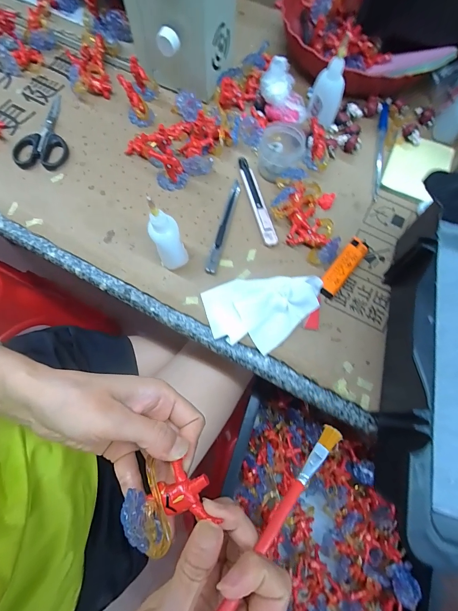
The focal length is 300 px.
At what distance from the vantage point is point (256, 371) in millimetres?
320

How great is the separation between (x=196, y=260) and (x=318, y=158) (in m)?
0.197

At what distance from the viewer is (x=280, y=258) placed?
1.158 feet

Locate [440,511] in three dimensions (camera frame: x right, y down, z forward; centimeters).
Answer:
(18.1, 17.6, 25.6)

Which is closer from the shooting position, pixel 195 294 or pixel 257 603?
pixel 257 603

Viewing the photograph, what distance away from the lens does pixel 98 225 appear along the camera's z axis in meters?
0.358

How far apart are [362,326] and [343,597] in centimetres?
42.3

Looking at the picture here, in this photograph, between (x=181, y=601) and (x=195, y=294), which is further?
(x=195, y=294)

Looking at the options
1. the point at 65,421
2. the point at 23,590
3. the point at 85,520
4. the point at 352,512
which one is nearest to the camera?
the point at 65,421

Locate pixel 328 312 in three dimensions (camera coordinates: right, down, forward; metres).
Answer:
(0.110, 0.008, 0.331)

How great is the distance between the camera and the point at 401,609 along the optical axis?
0.412 metres

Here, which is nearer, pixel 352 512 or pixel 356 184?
pixel 356 184

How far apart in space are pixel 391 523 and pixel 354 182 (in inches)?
20.07

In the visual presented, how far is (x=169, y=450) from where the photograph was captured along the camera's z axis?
19.5cm

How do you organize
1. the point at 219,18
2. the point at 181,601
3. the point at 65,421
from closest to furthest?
the point at 181,601, the point at 65,421, the point at 219,18

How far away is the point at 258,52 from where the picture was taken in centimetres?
42.6

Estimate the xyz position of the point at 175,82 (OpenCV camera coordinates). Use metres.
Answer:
(-0.075, -0.314, 0.422)

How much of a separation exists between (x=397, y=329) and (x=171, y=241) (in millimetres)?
256

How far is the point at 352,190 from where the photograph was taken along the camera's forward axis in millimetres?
397

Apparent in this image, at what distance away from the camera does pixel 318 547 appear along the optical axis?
467 millimetres

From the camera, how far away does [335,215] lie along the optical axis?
375 millimetres

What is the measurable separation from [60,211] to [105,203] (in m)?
0.054

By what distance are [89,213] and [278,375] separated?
0.295 metres
